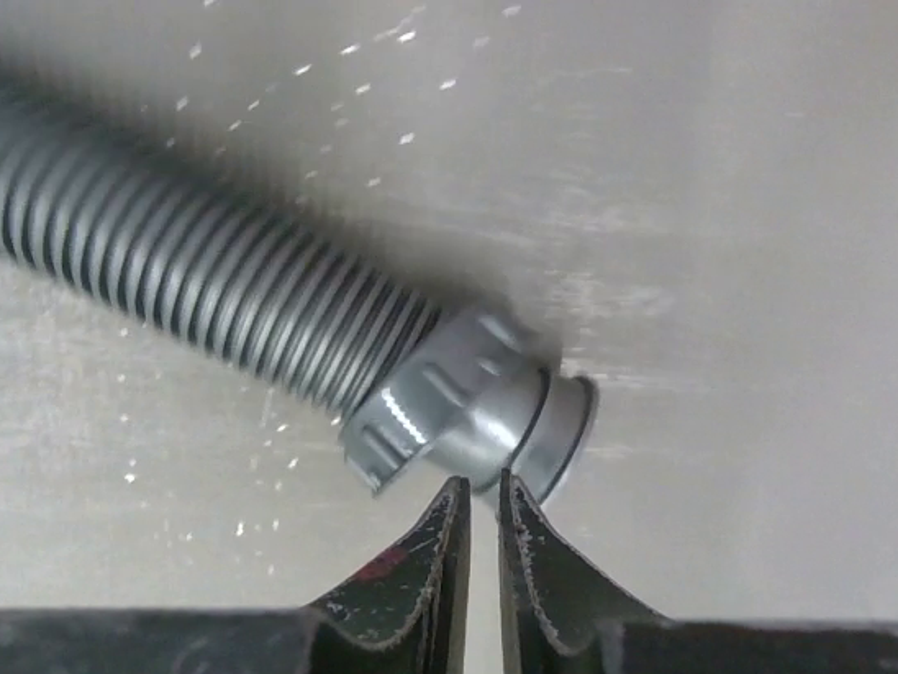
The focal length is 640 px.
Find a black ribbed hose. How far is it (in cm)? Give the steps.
Location: (87, 205)
Edge pixels: (147, 320), (213, 182)
Size in pixels = √((213 − 147)² + (320 − 182)²) = 153 px
Real size ≈ 4.4 cm
Distance = focal length × real size / size in pixels = 640 × 4.4 / 153 = 18.4 cm
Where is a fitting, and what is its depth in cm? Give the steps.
Location: (471, 402)
Edge pixels: (397, 367), (550, 493)
Size in pixels = √((550 − 397)² + (493 − 367)²) = 198 px
Real size ≈ 6.3 cm
Distance = focal length × real size / size in pixels = 640 × 6.3 / 198 = 20.4 cm
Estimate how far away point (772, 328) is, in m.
0.232
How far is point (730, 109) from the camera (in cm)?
21.0
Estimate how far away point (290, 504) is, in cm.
23.5
